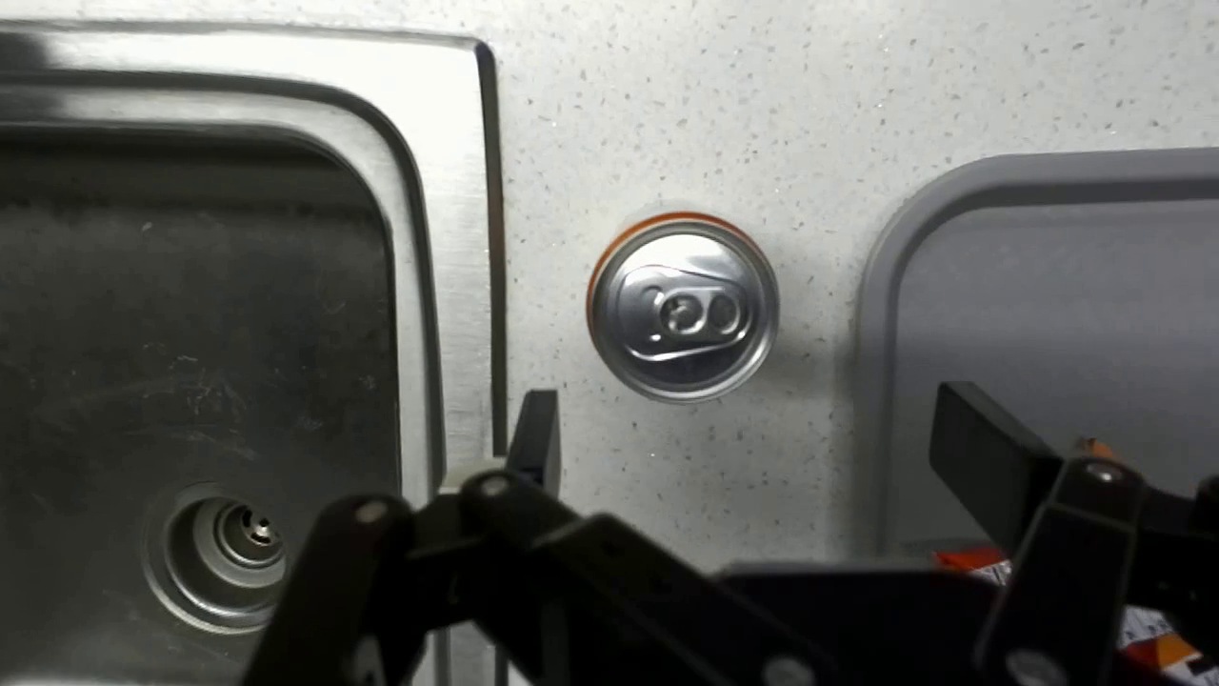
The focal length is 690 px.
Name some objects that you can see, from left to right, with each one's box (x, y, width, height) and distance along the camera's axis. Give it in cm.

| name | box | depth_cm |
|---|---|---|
| stainless steel sink | [0, 24, 504, 660] | 43.9 |
| silver soda can | [587, 211, 192, 192] | 19.9 |
| gray plastic tray | [855, 150, 364, 403] | 29.2 |

